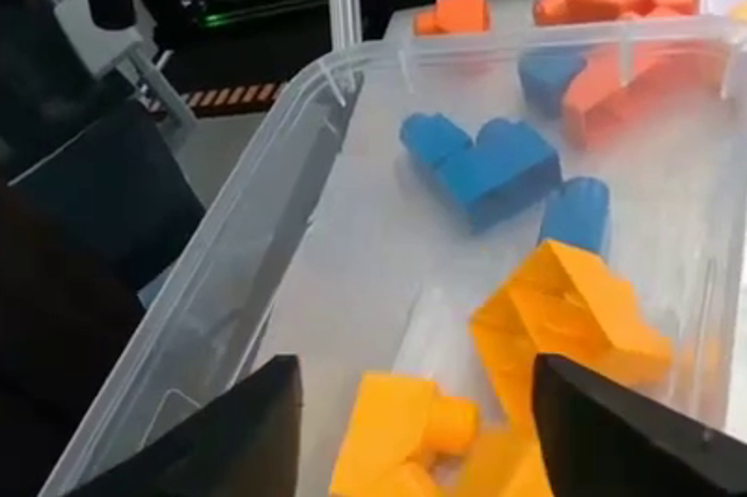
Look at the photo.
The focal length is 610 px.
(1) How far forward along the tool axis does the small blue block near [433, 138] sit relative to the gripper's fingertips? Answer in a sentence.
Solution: The along-axis distance from the fingertips to the small blue block near [433, 138] works out to 30.7 centimeters.
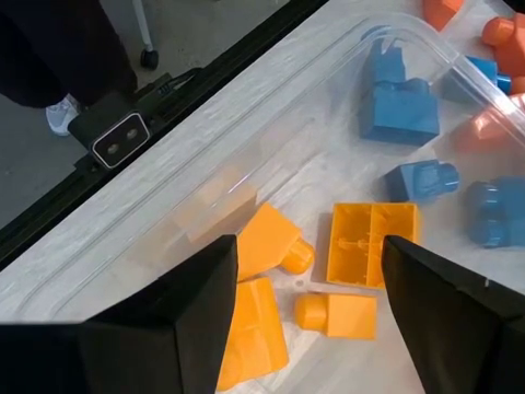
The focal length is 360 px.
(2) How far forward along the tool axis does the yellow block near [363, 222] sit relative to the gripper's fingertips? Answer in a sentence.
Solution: The along-axis distance from the fingertips to the yellow block near [363, 222] works out to 15.8 centimeters.
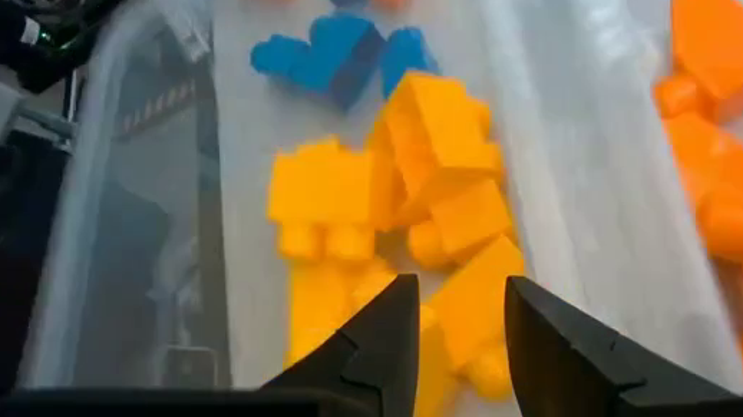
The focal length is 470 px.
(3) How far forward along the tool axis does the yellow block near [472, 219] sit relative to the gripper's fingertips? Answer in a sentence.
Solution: The along-axis distance from the fingertips to the yellow block near [472, 219] works out to 12.5 centimeters.
